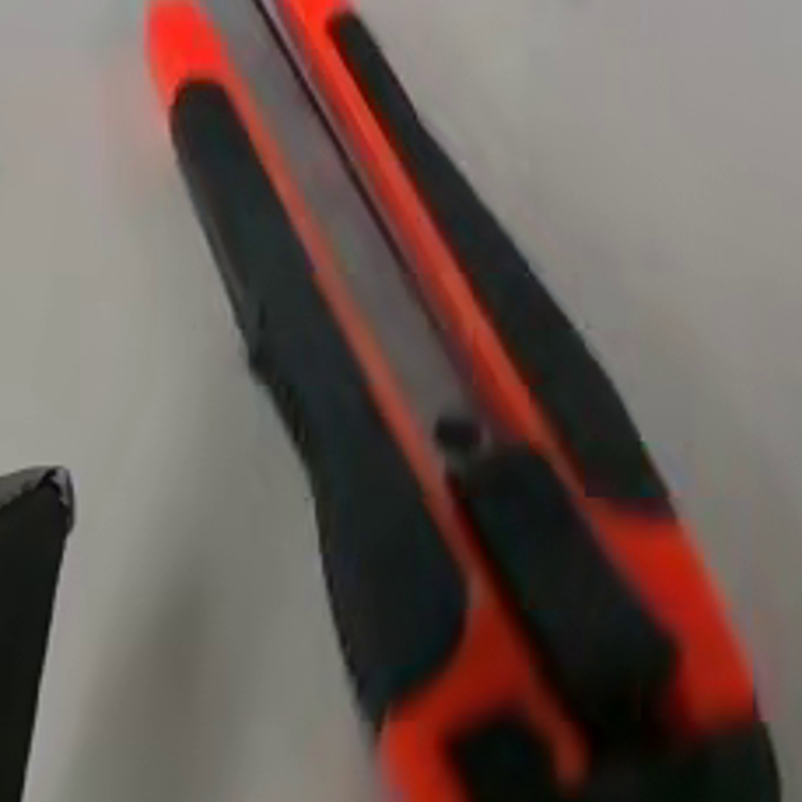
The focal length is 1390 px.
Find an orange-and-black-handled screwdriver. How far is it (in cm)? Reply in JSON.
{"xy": [544, 660], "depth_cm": 12.2}
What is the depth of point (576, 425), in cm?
13.8
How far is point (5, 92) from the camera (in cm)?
17.2
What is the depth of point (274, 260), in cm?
14.9
